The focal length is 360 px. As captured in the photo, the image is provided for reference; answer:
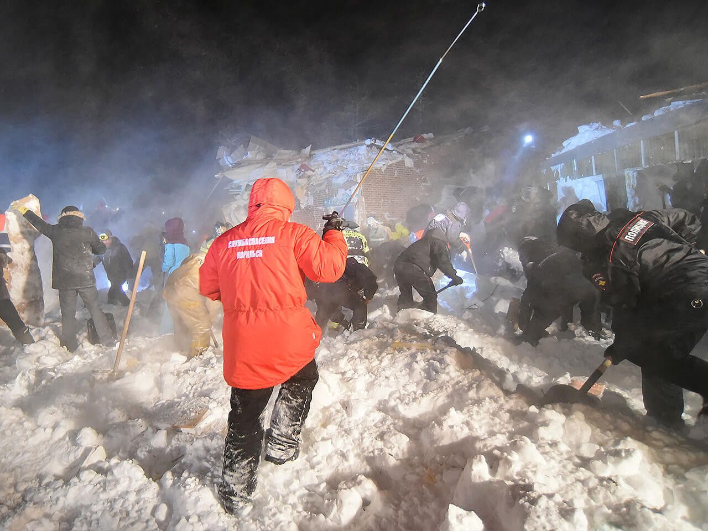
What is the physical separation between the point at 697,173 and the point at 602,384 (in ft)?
15.6

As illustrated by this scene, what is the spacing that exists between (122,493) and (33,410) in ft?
6.54

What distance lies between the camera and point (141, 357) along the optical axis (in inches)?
169

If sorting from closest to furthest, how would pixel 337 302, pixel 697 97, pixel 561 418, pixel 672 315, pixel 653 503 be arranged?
pixel 653 503 < pixel 561 418 < pixel 672 315 < pixel 337 302 < pixel 697 97

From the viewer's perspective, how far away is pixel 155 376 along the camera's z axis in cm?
336

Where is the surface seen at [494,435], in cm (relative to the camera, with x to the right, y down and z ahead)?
(77, 93, 198)

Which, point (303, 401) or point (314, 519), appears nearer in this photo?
point (314, 519)

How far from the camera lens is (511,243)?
784cm

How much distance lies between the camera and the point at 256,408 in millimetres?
1919

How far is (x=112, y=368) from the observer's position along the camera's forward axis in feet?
13.1

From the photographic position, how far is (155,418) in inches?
109

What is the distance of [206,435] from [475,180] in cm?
1311

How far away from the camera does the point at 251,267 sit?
185 centimetres

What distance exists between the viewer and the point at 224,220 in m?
14.5

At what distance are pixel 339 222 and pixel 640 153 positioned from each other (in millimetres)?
9741

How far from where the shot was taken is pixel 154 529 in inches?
68.0

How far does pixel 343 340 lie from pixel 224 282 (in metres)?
2.37

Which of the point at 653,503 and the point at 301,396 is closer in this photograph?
the point at 653,503

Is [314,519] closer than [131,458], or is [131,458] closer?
[314,519]

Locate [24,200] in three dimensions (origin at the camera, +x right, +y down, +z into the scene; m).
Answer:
(-5.41, -1.07, 5.90)

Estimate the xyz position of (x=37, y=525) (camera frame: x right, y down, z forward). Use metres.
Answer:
(-1.54, 1.26, 1.75)

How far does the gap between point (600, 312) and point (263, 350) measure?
4.64m

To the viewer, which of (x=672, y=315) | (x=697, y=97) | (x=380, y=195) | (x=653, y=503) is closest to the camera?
(x=653, y=503)
